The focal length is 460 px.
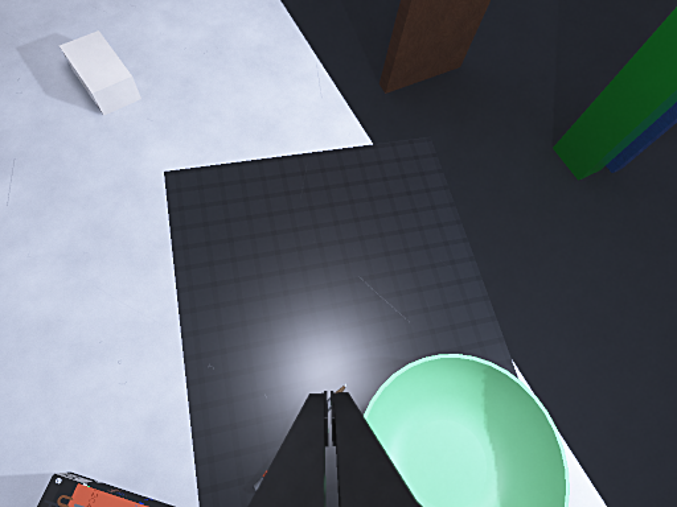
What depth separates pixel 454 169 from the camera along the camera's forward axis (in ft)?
5.15

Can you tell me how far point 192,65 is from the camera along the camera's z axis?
0.53m

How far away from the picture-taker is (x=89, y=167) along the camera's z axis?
46.1 centimetres

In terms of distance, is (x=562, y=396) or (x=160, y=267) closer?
(x=160, y=267)

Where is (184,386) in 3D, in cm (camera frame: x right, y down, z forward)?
(-12.9, 11.2, 39.0)

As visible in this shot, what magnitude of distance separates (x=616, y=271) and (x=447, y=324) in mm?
1306

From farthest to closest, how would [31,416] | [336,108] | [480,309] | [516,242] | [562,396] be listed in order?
[516,242] → [562,396] → [336,108] → [480,309] → [31,416]

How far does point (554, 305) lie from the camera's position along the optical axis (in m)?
1.41

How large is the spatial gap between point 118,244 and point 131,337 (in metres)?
0.09

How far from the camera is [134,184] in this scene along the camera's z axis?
45.9 cm

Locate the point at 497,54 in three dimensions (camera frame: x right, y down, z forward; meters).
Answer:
(0.620, -0.774, 1.806)

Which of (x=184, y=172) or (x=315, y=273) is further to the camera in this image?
(x=184, y=172)

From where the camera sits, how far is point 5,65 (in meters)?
0.50

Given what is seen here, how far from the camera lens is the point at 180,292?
0.42 meters

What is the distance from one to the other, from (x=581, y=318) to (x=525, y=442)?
3.846 feet

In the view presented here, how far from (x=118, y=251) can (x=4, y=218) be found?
11.0cm

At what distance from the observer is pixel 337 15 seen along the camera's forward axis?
179.8cm
